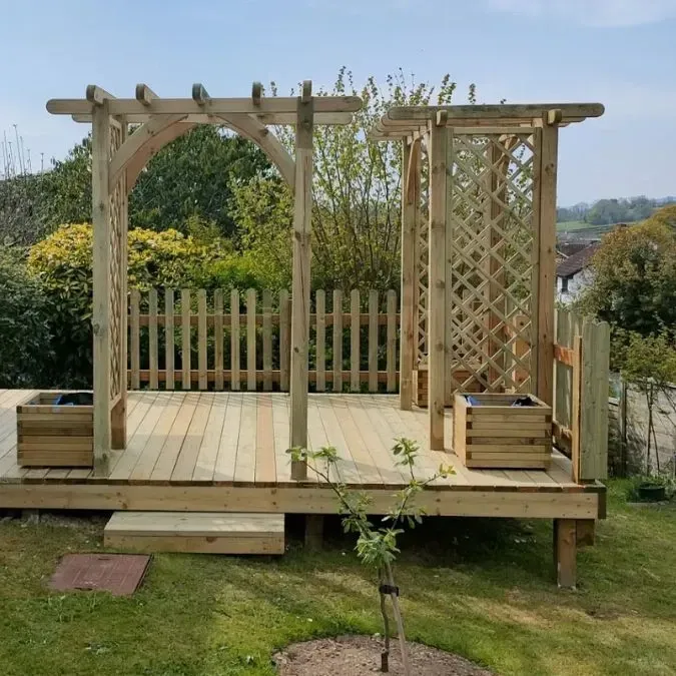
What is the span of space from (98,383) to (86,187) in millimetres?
18916

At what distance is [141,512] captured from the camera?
501 cm

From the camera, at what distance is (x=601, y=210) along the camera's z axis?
157 ft

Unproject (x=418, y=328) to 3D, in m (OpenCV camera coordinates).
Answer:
(0.74, -0.08, 7.49)

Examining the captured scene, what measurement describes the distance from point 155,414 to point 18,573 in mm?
2676

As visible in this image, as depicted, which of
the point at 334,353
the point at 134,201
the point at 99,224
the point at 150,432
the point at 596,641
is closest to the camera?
the point at 596,641

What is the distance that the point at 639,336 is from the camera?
8.63 meters

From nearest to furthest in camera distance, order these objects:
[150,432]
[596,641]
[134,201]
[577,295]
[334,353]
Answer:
[596,641] → [150,432] → [334,353] → [577,295] → [134,201]

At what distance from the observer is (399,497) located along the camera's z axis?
14.0ft

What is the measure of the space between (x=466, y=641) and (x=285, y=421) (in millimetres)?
3141

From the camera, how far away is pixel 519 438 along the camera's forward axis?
208 inches

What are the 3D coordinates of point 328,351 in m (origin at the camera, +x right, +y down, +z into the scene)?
(-0.11, 0.16, 9.86)

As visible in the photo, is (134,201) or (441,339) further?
(134,201)

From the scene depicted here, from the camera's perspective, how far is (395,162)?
10.7 m

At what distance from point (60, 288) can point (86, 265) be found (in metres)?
0.40

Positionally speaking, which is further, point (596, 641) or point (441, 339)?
point (441, 339)

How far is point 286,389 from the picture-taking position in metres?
8.59

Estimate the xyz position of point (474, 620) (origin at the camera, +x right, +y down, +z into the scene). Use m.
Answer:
(0.73, 1.50, 4.30)

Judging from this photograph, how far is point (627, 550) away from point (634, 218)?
31.2m

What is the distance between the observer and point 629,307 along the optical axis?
56.7 ft

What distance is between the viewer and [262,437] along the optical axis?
6.19 metres

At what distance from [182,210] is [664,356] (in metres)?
18.4

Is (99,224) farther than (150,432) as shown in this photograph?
No
